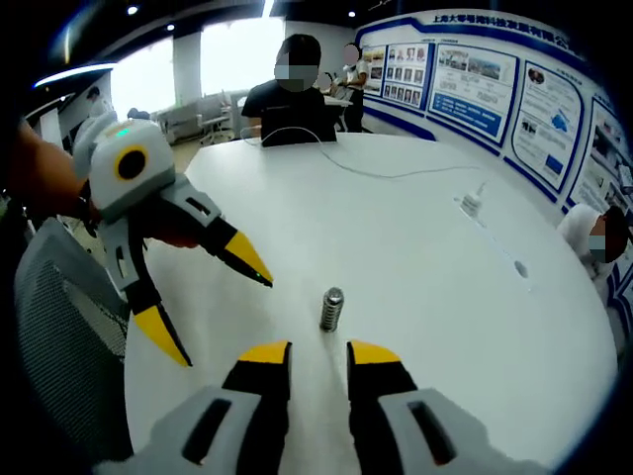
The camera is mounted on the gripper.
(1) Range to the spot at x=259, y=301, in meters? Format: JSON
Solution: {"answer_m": 0.201}
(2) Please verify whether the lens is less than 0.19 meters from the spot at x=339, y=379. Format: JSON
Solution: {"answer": true}
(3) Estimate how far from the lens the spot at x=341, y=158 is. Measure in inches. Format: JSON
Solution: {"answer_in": 19.0}
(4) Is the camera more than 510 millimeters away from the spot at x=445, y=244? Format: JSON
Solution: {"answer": false}
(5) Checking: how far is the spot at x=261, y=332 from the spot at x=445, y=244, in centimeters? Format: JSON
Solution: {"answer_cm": 27.8}
